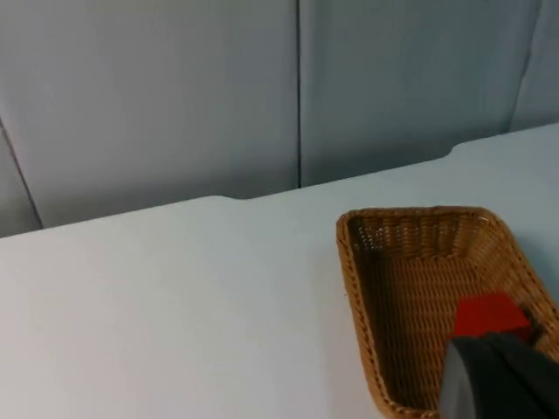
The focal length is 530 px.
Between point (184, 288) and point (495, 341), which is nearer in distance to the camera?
point (495, 341)

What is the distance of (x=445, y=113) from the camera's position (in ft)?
2.927

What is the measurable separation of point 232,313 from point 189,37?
0.358 meters

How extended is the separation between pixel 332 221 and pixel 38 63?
16.57 inches

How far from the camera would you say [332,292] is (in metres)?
0.631

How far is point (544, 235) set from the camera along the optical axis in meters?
0.705

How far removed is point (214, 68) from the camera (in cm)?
72.7

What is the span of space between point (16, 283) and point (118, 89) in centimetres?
27.4

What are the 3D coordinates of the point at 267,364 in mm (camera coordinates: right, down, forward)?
(-16, 149, 549)

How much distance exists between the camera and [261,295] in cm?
62.9

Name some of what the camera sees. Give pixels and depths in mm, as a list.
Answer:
- basket [362, 301]: 541 mm
- cube [488, 316]: 522 mm

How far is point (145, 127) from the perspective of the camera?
74.5 centimetres

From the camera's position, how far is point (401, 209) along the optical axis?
65.7 centimetres

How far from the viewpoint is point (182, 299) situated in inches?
24.64

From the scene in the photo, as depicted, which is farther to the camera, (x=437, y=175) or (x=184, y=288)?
(x=437, y=175)

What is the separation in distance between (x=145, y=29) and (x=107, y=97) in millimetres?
102

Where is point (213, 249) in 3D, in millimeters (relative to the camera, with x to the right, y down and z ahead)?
(-91, 39, 699)

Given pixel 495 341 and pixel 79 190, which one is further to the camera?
pixel 79 190
